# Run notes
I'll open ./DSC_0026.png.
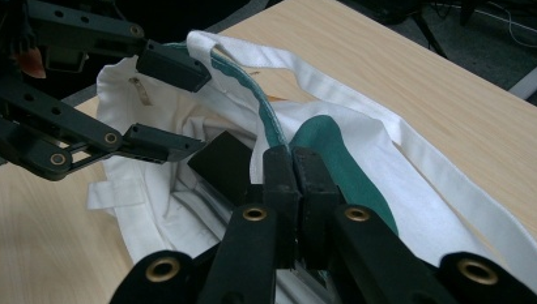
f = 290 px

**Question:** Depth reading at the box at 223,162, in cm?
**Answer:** 25.0 cm

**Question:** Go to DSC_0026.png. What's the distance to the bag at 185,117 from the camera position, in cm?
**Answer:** 28.5 cm

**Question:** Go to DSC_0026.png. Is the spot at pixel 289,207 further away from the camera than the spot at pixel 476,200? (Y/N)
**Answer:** N

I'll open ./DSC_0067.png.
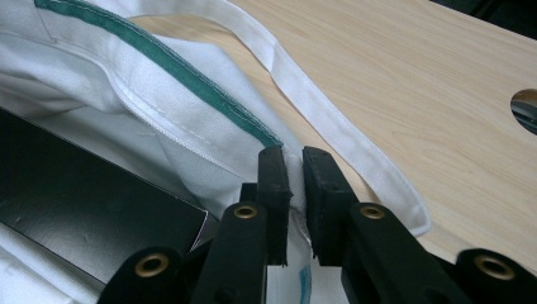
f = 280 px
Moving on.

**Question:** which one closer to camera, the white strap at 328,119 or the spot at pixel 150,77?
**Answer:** the spot at pixel 150,77

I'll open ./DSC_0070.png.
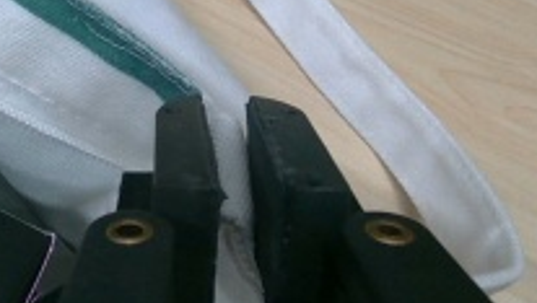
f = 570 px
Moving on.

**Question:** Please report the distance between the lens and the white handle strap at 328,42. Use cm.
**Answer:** 21.7 cm

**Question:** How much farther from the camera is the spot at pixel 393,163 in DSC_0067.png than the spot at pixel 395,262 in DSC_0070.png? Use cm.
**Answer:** 12.5 cm

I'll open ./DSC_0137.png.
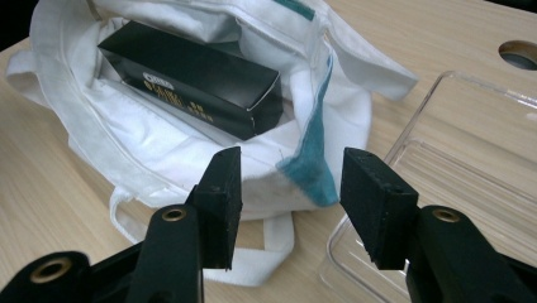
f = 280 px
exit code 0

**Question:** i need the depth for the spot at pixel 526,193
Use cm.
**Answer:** 21.4 cm

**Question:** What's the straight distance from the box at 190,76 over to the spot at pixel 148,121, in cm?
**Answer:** 6.2 cm

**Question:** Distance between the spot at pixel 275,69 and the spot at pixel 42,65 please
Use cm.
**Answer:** 22.7 cm

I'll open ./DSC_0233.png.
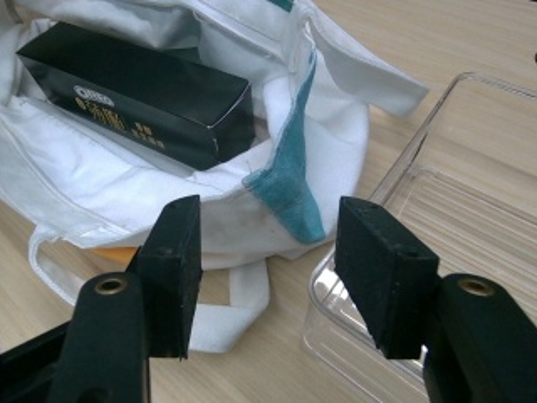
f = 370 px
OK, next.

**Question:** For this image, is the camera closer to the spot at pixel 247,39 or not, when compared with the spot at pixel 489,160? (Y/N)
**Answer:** Y

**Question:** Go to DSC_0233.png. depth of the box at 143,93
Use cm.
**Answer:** 23.2 cm

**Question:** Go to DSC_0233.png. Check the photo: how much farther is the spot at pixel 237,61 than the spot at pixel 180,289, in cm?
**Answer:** 17.3 cm

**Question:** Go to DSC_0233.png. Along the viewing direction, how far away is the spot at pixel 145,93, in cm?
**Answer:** 23.2 cm

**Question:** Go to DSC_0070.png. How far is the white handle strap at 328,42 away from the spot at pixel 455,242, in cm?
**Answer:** 8.2 cm

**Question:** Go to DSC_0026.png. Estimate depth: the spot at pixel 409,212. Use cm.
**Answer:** 25.5 cm

